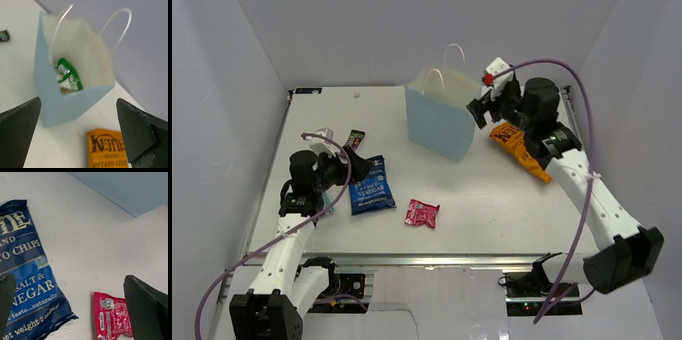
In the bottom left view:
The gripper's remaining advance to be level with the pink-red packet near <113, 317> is 6 cm.
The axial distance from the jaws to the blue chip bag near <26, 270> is 7 cm.
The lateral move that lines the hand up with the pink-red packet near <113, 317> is 7 cm to the right.
